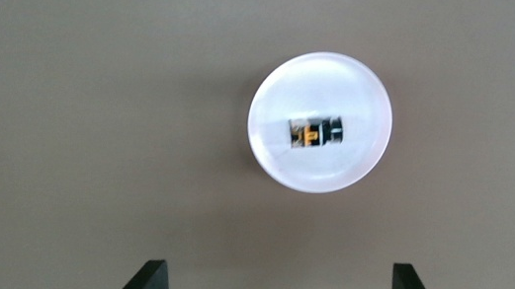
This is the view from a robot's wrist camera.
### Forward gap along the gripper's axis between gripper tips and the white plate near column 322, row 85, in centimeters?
34.0

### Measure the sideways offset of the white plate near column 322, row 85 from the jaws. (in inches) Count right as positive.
1.2

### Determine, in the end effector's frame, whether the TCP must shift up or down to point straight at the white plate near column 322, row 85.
up

